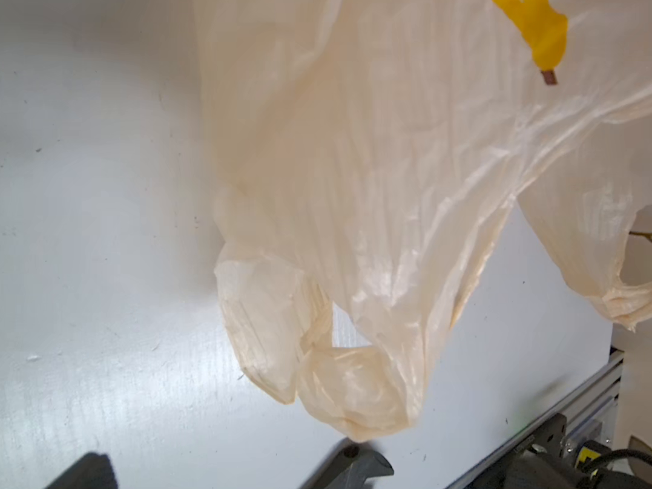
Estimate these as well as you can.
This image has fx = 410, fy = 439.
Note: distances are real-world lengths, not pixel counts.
Determine the distance from the point at (584, 460) to the point at (74, 179). Reply in plain English.
roughly 707 mm

Tell me: the point at (516, 429) or the point at (74, 179), which is nearer the camera? Reply in plain English.
The point at (74, 179) is the nearer one.

Find the difference in distance from the camera, the point at (584, 460) versus the point at (16, 72). Reply in plain English.
Around 426 mm, I think.

Along the viewing direction, how far away is the point at (108, 339)? Reply in plain English.
Its depth is about 200 mm.

How far off is the point at (157, 95) from whoever took this picture? Reply in plain English.
It's roughly 198 mm from the lens.

The point at (157, 95) is how far from the point at (516, 429)? Reply in plain English.
Best guess: 501 mm.

If I'm looking through this camera, how far away is the point at (50, 390)? Reply in plain English.
188 mm, roughly.

How distant is the point at (50, 390) from the point at (108, 339)? Reply in plain English.
Approximately 32 mm.

